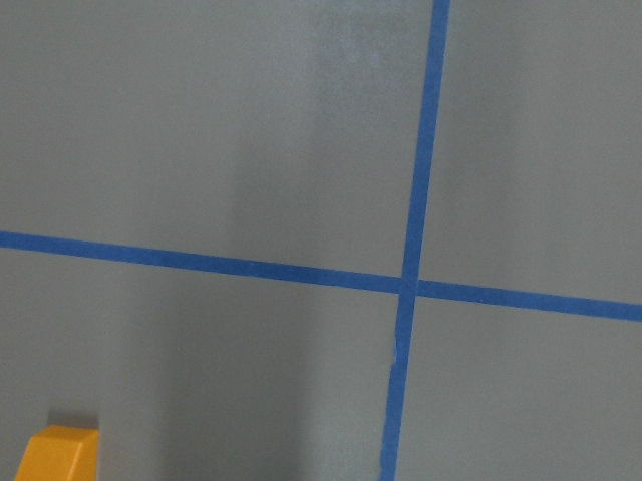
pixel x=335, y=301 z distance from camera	11.0 in.
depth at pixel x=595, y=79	10.9 in.
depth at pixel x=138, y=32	11.3 in.
